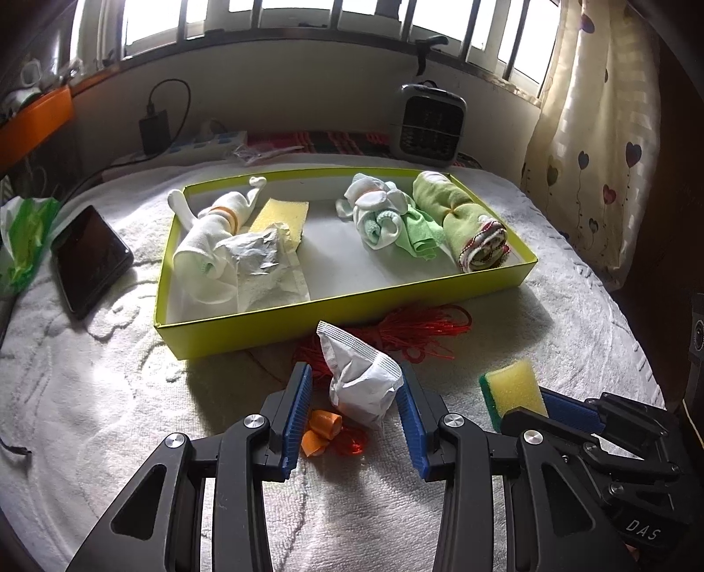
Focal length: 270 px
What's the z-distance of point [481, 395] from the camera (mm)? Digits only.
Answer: 149
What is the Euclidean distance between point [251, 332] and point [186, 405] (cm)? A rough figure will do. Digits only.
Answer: 6
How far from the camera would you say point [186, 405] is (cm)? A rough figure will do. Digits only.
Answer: 12
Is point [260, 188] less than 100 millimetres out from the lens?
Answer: No
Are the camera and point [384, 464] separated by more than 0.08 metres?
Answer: Yes
